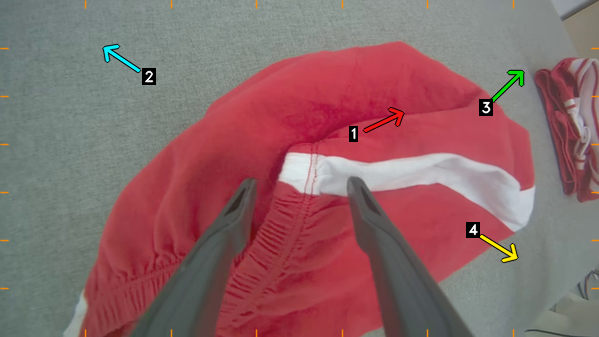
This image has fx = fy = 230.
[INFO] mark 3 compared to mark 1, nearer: mark 1
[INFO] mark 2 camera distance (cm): 14.4
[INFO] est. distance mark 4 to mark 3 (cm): 22.0
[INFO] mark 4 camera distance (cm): 22.6
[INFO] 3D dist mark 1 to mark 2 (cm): 20.0
